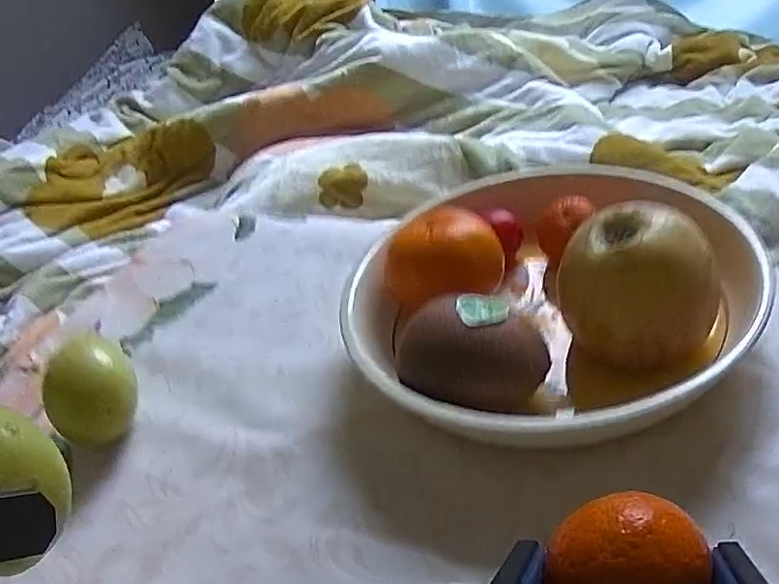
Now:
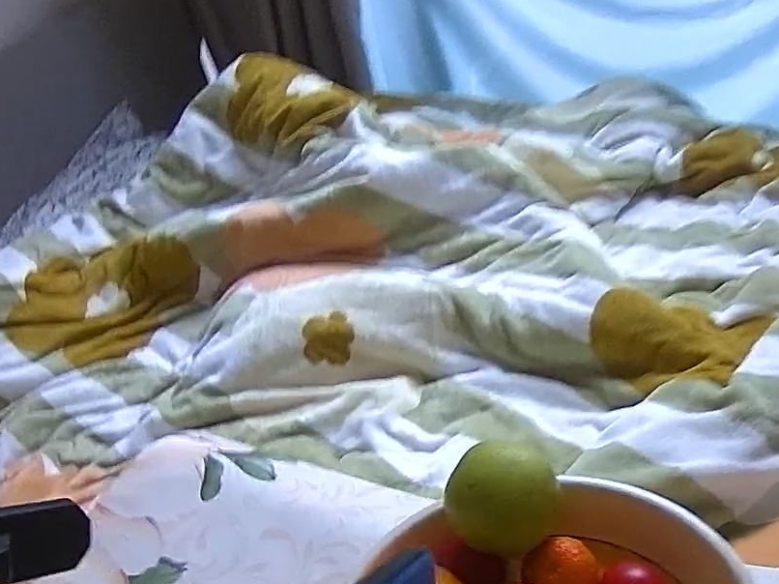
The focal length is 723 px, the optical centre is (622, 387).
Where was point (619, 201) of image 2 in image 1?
[613, 85]
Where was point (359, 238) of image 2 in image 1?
[370, 113]
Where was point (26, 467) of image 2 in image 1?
[40, 325]
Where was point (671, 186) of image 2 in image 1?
[661, 75]
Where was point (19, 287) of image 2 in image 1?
[40, 169]
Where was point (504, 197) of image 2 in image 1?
[507, 74]
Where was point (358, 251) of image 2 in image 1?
[369, 125]
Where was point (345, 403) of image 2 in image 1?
hidden
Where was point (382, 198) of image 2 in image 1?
[393, 75]
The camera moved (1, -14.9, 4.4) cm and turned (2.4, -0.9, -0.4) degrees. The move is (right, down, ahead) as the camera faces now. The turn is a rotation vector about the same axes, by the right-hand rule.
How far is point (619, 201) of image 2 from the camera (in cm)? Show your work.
Match in image 1: (613, 85)
Lens distortion: too large to triangulate
Estimated depth ≈ 99.8 cm
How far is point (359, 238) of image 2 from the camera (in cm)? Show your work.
Match in image 1: (370, 113)
Lens distortion: too large to triangulate
Estimated depth ≈ 87.0 cm
